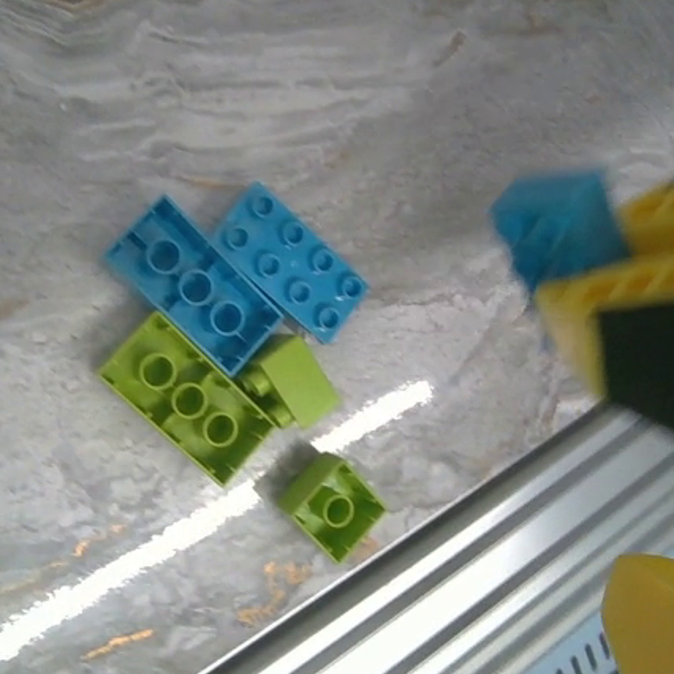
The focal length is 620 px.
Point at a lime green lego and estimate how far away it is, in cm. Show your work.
Location: (159, 371)
Endpoints: (126, 342), (249, 456)
Apparent size = sqrt((249 - 126)^2 + (456 - 342)^2) = 168 px
Actual size: about 6.3 cm
Distance = focal length * actual size / apparent size = 620 * 6.3 / 168 = 23.2 cm
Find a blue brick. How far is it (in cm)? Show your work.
Location: (162, 257)
Endpoints: (133, 227), (256, 350)
Apparent size = sqrt((256 - 133)^2 + (350 - 227)^2) = 174 px
Actual size: about 6.3 cm
Distance = focal length * actual size / apparent size = 620 * 6.3 / 174 = 22.4 cm
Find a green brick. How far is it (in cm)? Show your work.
Location: (285, 380)
Endpoints: (261, 352), (321, 417)
Apparent size = sqrt((321 - 261)^2 + (417 - 352)^2) = 88 px
Actual size: about 3.4 cm
Distance = focal length * actual size / apparent size = 620 * 3.4 / 88 = 24.0 cm
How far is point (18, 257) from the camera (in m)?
0.23
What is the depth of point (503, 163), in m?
0.30
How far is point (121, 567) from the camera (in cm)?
24.3
